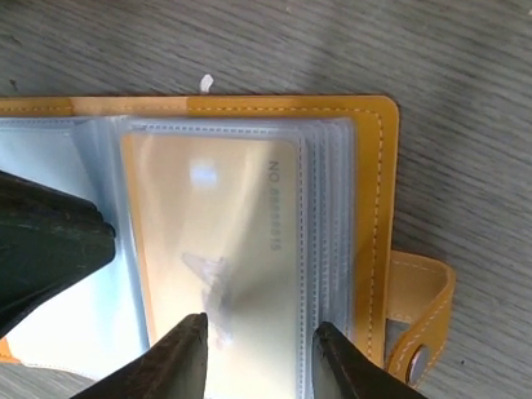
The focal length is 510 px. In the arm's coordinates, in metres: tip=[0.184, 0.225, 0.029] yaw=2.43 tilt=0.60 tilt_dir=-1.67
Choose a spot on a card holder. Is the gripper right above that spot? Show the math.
Card holder: at (363, 283)
Going straight down, the gripper lands at: (261, 325)
Error right in the image ≈ 0.028 m
Error up in the image ≈ 0.016 m
Image right, in the arm's axes = (cos(yaw), sin(yaw)) = (cos(2.43), sin(2.43)) = (-0.757, 0.653)
Image up, in the arm's axes = (-sin(yaw), cos(yaw)) = (-0.653, -0.757)
Move = error right × image right + error up × image up = 0.028 × (-0.757, 0.653) + 0.016 × (-0.653, -0.757) = (-0.032, 0.006) m
Goal = tip + move = (0.184, 0.225) + (-0.032, 0.006) = (0.152, 0.231) m
Length of the move = √((-0.032)² + 0.006²) = 0.033 m
Lined up (within 0.02 m)? 0.033 ≥ 0.02, so no
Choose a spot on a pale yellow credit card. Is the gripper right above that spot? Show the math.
Pale yellow credit card: at (214, 214)
Going straight down, the gripper lands at: (261, 325)
Error right in the image ≈ -0.013 m
Error up in the image ≈ 0.034 m
Image right, in the arm's axes = (cos(yaw), sin(yaw)) = (cos(2.43), sin(2.43)) = (-0.757, 0.653)
Image up, in the arm's axes = (-sin(yaw), cos(yaw)) = (-0.653, -0.757)
Move = error right × image right + error up × image up = -0.013 × (-0.757, 0.653) + 0.034 × (-0.653, -0.757) = (-0.012, -0.034) m
Goal = tip + move = (0.184, 0.225) + (-0.012, -0.034) = (0.172, 0.191) m
Length of the move = √((-0.012)² + (-0.034)²) = 0.036 m
Lined up (within 0.02 m)? 0.036 ≥ 0.02, so no
